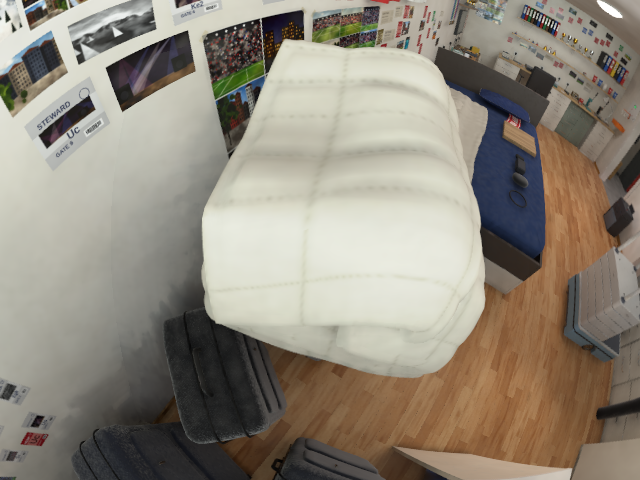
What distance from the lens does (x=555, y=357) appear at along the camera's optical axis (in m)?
1.281

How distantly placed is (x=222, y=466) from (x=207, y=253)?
41.28 inches

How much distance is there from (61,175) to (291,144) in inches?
18.56

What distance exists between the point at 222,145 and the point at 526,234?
1627 millimetres

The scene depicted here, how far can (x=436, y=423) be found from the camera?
3.728 feet

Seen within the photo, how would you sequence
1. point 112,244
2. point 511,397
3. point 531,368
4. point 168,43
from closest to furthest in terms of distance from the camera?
point 168,43 < point 112,244 < point 511,397 < point 531,368

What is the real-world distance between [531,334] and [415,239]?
73.89 inches

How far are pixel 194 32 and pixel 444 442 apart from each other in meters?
1.971

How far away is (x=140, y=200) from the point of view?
0.554m

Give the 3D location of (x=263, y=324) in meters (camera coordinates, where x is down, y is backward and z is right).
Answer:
(0.164, -0.493, -0.110)

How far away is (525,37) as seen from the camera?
106.58 inches

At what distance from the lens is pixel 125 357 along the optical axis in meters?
0.706

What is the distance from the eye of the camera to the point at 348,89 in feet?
1.610

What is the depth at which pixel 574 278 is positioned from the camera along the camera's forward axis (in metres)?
1.493

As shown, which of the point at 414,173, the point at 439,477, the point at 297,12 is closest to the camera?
the point at 414,173

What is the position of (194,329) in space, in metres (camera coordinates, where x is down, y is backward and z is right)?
(0.275, -0.725, -0.385)

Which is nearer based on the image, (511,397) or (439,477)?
(439,477)

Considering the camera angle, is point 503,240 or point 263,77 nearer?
point 263,77

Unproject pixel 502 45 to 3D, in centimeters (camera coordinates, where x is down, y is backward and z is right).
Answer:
(-353.6, -311.4, 331.8)

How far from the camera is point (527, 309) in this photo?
150.4 centimetres

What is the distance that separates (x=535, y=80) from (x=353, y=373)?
470.4cm

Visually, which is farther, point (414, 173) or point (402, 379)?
point (402, 379)

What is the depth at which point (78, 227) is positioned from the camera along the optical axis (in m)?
0.417
